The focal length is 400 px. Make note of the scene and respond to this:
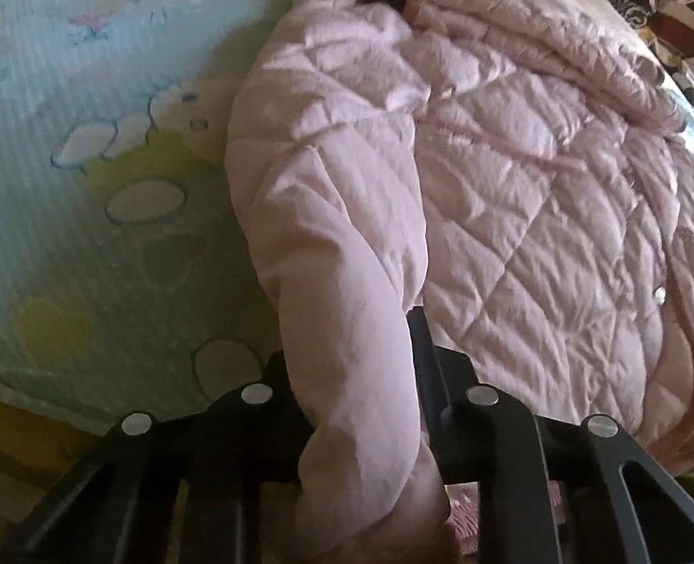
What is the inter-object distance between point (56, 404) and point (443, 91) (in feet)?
0.819

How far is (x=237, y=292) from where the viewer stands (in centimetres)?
15.8

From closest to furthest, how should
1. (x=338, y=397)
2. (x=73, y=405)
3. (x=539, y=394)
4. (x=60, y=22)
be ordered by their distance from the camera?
1. (x=338, y=397)
2. (x=73, y=405)
3. (x=539, y=394)
4. (x=60, y=22)

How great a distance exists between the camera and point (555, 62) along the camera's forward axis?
0.940 ft

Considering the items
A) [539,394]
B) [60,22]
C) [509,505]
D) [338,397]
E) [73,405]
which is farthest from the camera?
[60,22]

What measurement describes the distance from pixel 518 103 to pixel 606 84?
0.172m

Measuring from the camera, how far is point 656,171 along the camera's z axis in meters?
0.265

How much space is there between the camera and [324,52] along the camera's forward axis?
190 mm

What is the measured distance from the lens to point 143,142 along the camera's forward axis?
0.554 feet

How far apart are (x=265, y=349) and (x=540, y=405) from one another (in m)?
0.111

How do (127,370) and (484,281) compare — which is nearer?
(127,370)

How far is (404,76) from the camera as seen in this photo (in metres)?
0.202

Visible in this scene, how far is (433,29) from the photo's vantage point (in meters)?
0.264

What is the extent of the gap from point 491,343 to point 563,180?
0.384 ft

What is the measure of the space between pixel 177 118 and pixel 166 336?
11.4 centimetres

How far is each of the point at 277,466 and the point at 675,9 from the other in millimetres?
2137

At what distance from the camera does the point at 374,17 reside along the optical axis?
0.235m

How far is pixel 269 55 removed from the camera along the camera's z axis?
186 mm

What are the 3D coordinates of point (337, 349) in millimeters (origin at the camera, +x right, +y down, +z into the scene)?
(-2, 14, 78)

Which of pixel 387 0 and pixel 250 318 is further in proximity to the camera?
pixel 387 0

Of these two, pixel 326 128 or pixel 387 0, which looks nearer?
pixel 326 128

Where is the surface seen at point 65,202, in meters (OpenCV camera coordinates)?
(-0.131, -0.031, 0.147)

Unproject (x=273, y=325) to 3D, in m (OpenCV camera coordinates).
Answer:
(-0.029, 0.018, 0.156)
